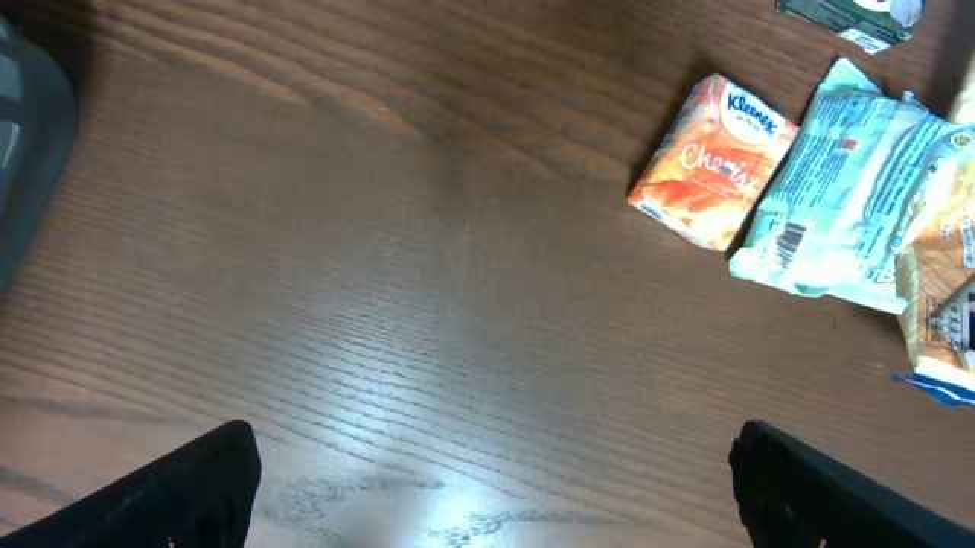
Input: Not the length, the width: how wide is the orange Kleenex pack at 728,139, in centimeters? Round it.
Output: I'd say 5 centimeters.
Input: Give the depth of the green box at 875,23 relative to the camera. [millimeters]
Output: The green box at 875,23 sits about 248 millimeters away.
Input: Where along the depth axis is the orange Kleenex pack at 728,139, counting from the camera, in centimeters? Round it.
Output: It's 24 centimeters away.
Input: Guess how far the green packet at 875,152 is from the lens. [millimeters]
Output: It's 241 millimeters away.
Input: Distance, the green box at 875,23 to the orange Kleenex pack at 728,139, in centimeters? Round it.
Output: About 10 centimeters, straight-line.
